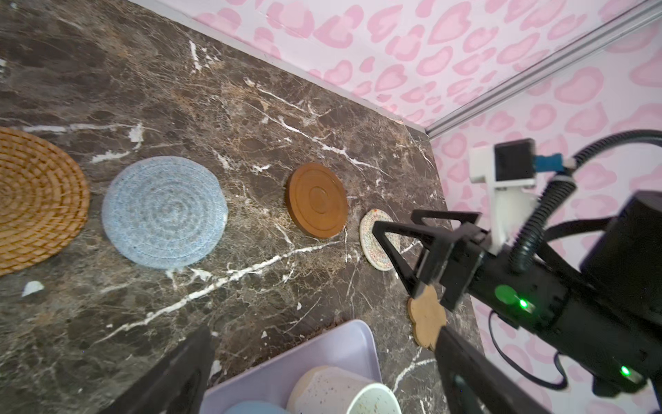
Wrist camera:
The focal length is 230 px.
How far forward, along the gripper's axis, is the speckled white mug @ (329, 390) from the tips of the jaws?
Approx. 0.062 m
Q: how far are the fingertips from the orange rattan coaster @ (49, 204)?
Approx. 0.236 m
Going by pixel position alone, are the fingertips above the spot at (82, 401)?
Yes
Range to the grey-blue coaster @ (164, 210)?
Approx. 0.227 m
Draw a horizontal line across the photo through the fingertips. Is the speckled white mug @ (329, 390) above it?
No
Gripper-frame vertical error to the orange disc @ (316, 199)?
Down by 0.058 m
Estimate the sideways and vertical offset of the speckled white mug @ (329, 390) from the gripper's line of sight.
Right by 0.009 m, down by 0.156 m
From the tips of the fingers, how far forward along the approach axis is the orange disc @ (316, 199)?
Approx. 0.253 m
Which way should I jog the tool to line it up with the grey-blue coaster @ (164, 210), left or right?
Left
